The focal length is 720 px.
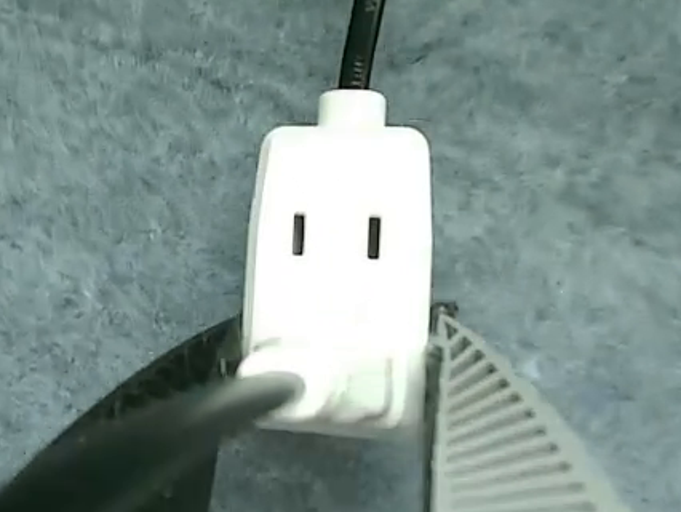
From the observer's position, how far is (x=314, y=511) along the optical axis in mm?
146

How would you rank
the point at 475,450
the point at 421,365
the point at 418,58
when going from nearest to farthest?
the point at 475,450
the point at 421,365
the point at 418,58

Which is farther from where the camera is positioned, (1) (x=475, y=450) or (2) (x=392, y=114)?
(2) (x=392, y=114)

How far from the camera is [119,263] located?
0.151 metres

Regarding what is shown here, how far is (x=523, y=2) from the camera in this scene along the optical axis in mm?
135

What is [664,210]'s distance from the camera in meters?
0.133

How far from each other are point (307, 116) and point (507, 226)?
4.4cm

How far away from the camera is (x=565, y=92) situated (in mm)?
135

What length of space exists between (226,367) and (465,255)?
0.168 feet

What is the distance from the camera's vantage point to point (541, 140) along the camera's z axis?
136 mm

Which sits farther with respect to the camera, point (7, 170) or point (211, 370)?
point (7, 170)

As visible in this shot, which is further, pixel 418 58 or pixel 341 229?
pixel 418 58

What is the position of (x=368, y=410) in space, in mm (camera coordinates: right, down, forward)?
(4, 24, 112)

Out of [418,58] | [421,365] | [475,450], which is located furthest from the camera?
[418,58]

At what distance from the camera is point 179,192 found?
0.148 meters

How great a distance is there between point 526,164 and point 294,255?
50 mm

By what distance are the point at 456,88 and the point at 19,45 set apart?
9.4 centimetres

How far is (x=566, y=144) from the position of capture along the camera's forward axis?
0.135 m

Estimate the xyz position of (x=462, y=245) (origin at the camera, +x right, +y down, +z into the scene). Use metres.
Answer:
(0.023, -0.002, 0.139)

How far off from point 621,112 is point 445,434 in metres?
0.071

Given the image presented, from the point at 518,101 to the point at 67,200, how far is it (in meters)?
0.095

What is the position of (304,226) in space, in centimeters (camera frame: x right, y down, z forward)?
(-0.6, -0.5, 11.6)

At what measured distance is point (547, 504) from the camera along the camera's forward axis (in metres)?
0.086
